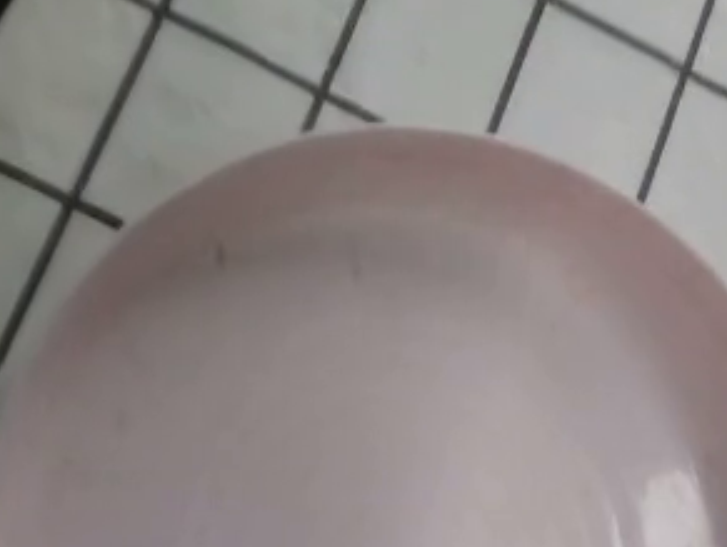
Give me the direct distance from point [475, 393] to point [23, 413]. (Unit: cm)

It's about 9.9 cm.

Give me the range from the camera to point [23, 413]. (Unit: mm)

The camera is 280 mm from point [23, 413].

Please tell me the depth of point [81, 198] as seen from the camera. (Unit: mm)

Close to 310 mm.

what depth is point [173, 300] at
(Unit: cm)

It's 30.0 cm away.

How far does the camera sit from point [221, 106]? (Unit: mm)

Depth: 328 mm.

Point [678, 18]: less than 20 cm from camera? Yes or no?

No

